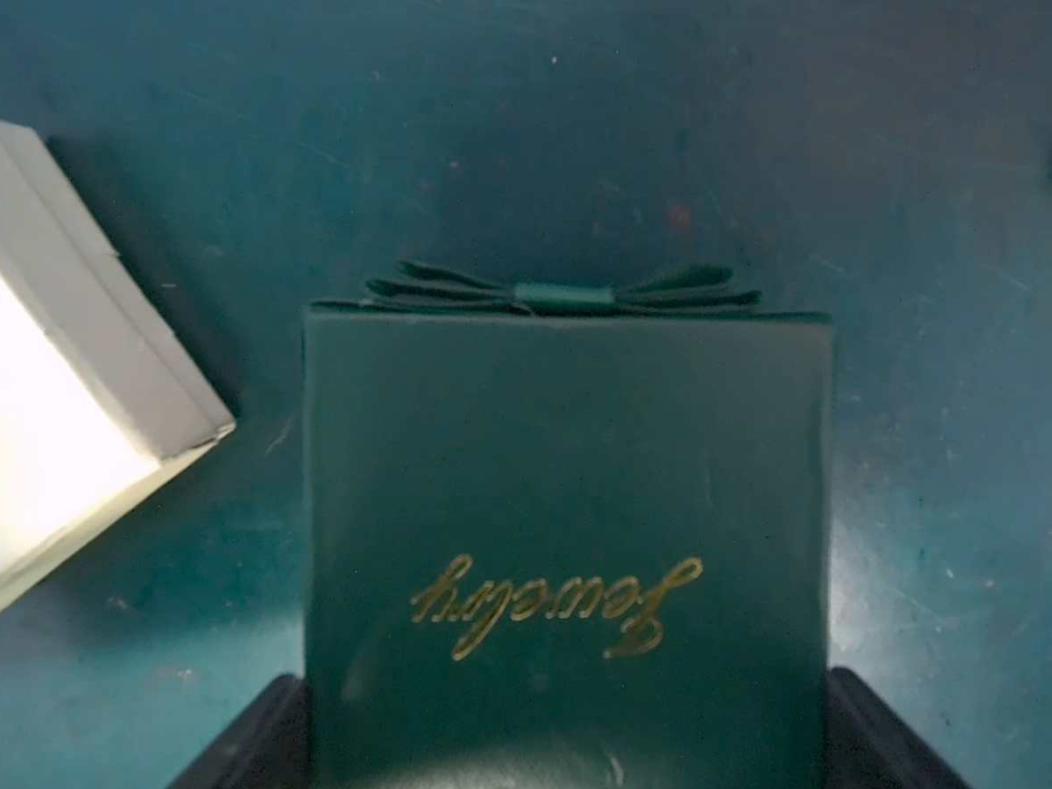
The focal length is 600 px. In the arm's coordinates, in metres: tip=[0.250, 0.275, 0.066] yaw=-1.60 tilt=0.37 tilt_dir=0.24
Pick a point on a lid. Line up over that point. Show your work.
Lid: at (564, 517)
Spot straight below the gripper: (549, 728)
Offset right in the image ≈ 0.002 m
Offset up in the image ≈ 0.033 m
Image right, in the arm's axes = (cos(yaw), sin(yaw)) = (cos(-1.60), sin(-1.60)) = (-0.029, -1.000)
Image up, in the arm's axes = (-sin(yaw), cos(yaw)) = (1.000, -0.029)
Move = offset right × image right + offset up × image up = 0.002 × (-0.029, -1.000) + 0.033 × (1.000, -0.029) = (0.033, -0.003) m
Goal = tip + move = (0.250, 0.275) + (0.033, -0.003) = (0.283, 0.272) m
Distance to move = √(0.033² + (-0.003)²) = 0.033 m
Already lined up (within 0.02 m)? 0.033 ≥ 0.02, so no
